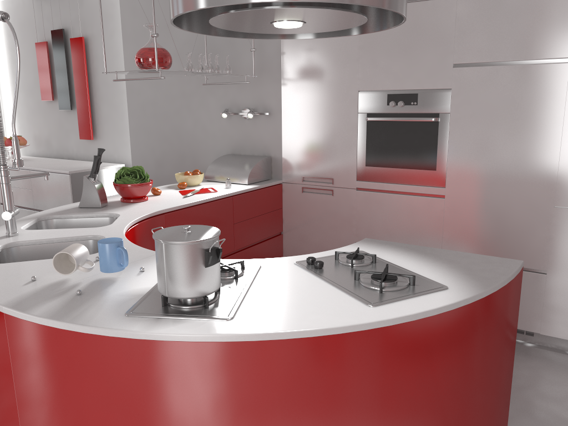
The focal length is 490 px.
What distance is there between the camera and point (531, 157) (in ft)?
9.05

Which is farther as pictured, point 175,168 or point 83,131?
point 83,131

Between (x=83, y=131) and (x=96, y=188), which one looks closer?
(x=96, y=188)

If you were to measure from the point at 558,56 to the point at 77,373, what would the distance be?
2692 millimetres

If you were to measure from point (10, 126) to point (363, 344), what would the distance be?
593 centimetres

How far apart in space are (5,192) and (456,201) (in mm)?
2434

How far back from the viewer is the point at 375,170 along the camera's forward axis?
328 centimetres

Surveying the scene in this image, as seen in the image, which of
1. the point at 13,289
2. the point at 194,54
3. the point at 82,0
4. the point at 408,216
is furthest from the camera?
the point at 82,0

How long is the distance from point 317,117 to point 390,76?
0.58 m

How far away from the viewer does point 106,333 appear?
1255 millimetres

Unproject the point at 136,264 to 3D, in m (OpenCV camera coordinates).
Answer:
(-0.53, 0.18, 1.75)

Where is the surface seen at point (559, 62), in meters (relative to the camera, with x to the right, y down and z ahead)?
(1.47, -0.80, 2.62)

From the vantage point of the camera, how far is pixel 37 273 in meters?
1.68

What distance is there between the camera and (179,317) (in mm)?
1303

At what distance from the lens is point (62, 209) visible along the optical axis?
2.72m

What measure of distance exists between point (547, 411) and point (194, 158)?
3.02 meters

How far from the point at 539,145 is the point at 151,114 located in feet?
10.0

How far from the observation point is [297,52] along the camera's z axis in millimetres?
3422

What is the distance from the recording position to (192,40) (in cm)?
390

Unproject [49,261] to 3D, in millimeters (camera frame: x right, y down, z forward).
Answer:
(-860, 178, 1801)

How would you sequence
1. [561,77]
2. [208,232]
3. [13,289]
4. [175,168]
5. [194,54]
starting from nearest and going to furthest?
[208,232], [13,289], [561,77], [194,54], [175,168]

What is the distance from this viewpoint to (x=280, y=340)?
1229 millimetres

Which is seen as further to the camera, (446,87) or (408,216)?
(408,216)
